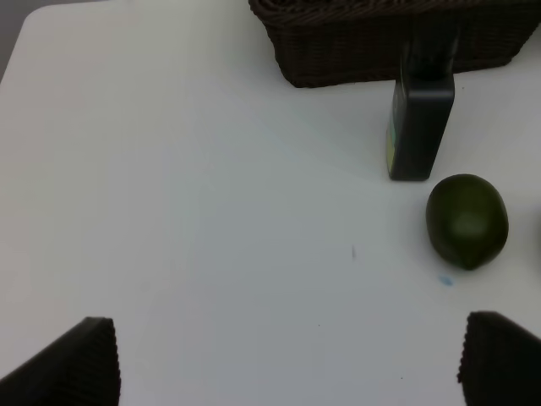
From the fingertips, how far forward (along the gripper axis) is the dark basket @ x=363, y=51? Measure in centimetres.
Estimated 39.1cm.
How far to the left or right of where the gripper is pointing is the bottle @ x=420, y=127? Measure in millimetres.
108mm to the right, roughly.
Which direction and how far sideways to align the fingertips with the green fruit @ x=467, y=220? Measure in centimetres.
Close to 13.5cm to the right.
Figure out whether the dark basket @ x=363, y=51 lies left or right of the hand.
Looks like right.
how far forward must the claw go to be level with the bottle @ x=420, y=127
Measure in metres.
Roughly 0.278m.
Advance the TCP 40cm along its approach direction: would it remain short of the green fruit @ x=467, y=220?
nope
